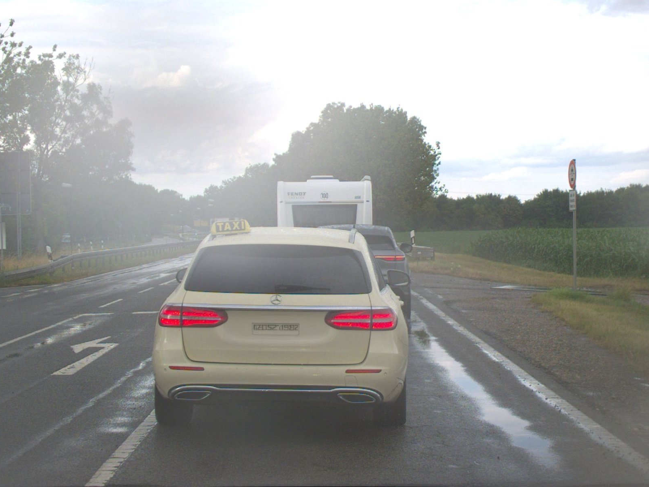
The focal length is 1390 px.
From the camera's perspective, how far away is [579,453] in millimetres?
9295

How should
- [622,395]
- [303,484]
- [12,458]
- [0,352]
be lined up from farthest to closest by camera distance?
[0,352], [622,395], [12,458], [303,484]

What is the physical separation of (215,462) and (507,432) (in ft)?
7.73

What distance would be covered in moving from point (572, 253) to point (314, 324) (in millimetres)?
48339

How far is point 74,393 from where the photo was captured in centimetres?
1249

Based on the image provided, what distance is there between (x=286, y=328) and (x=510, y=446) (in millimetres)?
1723

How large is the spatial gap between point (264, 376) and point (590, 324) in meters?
13.6

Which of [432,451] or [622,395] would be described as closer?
[432,451]

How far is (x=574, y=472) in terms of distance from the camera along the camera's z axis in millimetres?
8564

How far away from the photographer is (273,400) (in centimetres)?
904

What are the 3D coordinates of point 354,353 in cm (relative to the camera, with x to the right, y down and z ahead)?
(20, 72, 915)

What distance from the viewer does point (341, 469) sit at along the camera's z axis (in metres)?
8.82

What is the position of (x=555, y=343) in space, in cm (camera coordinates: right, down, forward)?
(316, 135, 1896)

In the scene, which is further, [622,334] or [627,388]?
[622,334]

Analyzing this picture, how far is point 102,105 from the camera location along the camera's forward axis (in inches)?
2999

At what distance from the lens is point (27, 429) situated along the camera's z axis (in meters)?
10.3

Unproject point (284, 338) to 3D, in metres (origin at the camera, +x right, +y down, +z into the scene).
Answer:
(-0.26, 0.62, 9.21)

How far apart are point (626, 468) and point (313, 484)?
1999 mm

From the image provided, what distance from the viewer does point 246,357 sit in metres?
9.17

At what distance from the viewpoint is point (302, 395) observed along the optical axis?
29.7 ft

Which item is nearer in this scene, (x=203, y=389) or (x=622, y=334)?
(x=203, y=389)

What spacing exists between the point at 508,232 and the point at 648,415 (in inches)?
2666

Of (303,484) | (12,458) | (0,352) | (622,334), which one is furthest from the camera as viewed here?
(622,334)
